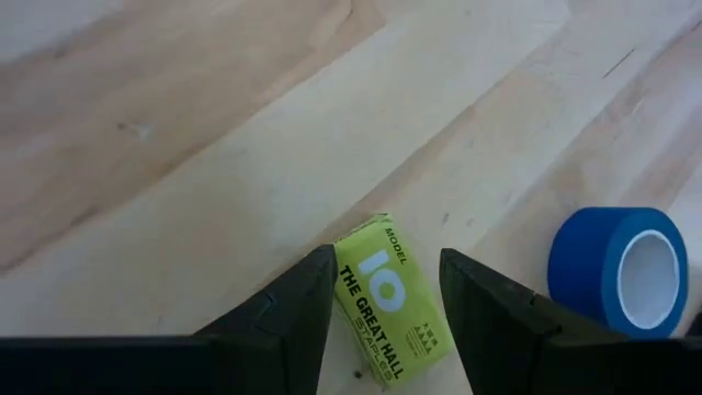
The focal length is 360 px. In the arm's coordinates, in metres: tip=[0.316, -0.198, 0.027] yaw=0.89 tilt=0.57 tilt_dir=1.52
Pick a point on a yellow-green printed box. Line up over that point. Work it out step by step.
Yellow-green printed box: pixel (391, 309)
Where the gripper would land: (384, 261)
Error right in the picture ≈ 0.002 m
Error up in the picture ≈ -0.015 m
Picture right, in the arm's axes = (cos(yaw), sin(yaw)) = (cos(0.89), sin(0.89)) = (0.629, 0.777)
Picture up, in the arm's axes = (-sin(yaw), cos(yaw)) = (-0.777, 0.629)
Move = error right × picture right + error up × picture up = 0.002 × (0.629, 0.777) + (-0.015) × (-0.777, 0.629) = (0.013, -0.008) m
Target = tip + move = (0.316, -0.198) + (0.013, -0.008) = (0.329, -0.206) m
Distance to move = √(0.013² + (-0.008)²) = 0.015 m
Already lined up (within 0.02 m)? 0.015 < 0.02, so yes
